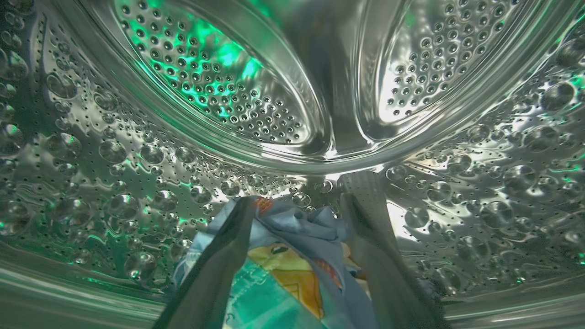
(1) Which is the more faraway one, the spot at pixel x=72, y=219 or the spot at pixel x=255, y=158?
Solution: the spot at pixel x=255, y=158
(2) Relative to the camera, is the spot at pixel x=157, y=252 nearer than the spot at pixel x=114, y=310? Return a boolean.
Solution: false
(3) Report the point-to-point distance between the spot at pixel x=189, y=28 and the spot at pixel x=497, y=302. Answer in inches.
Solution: about 14.1 inches
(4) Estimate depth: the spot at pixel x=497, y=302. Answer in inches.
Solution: about 5.8 inches
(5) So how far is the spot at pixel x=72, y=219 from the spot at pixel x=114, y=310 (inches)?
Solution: about 3.4 inches
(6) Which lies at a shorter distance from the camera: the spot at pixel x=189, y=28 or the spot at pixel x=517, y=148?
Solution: the spot at pixel x=517, y=148
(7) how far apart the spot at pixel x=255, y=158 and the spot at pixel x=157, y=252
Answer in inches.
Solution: about 6.8 inches
